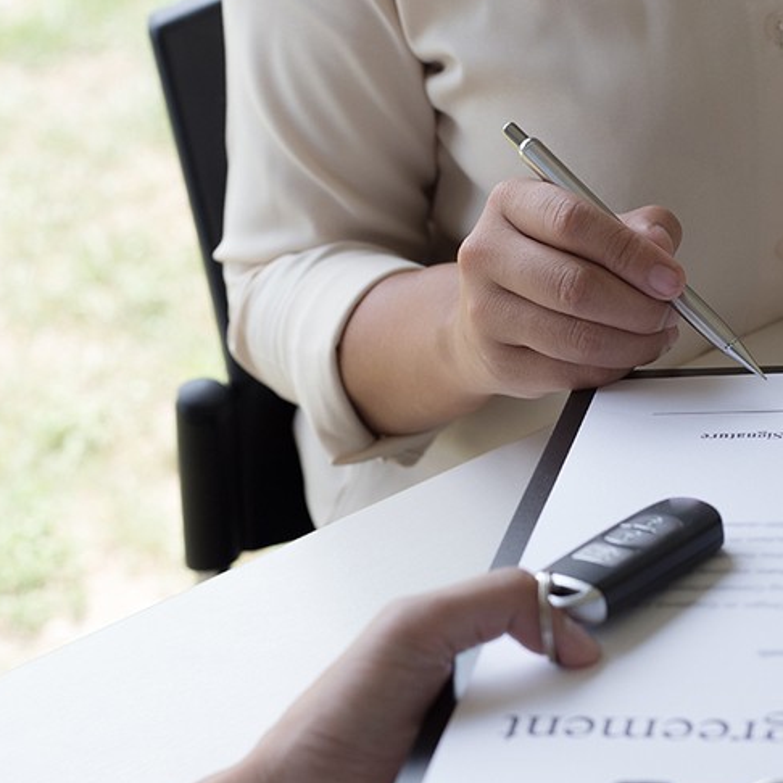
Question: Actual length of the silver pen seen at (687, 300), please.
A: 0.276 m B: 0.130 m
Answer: B

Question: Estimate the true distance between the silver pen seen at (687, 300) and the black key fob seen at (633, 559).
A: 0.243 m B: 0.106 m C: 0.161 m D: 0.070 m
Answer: C

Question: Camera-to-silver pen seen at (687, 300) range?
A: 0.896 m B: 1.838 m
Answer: A

